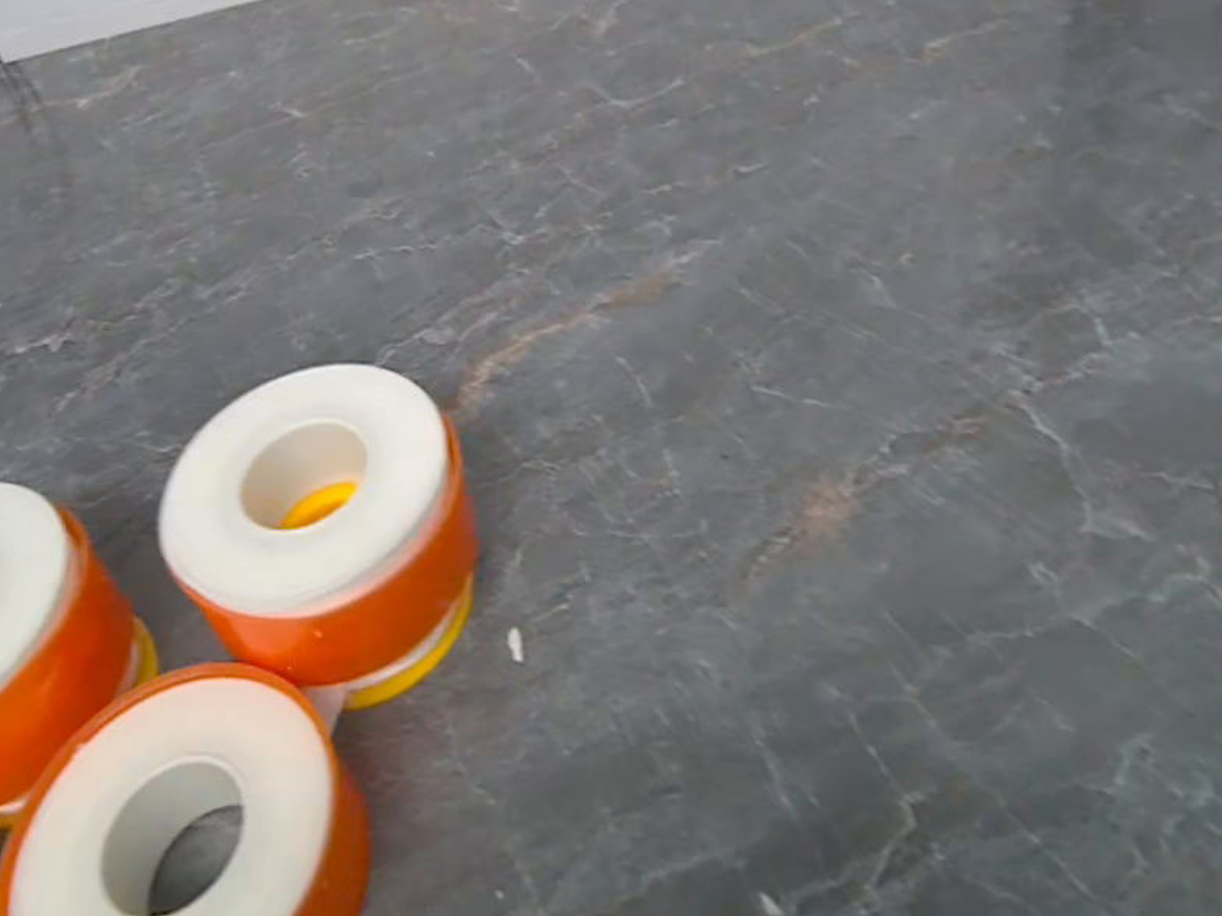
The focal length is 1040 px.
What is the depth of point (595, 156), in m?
0.388
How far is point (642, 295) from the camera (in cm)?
33.4
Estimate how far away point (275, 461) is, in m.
0.253
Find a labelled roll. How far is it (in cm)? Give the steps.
Position in the image: (204, 741)
Endpoints: (24, 820), (365, 883)
Span in pixels = √((365 - 24)² + (883 - 820)²) = 347 px
Physical span ≈ 7.5 cm
Depth = focal length · physical span / span in pixels = 1040 · 7.5 / 347 = 22.5 cm
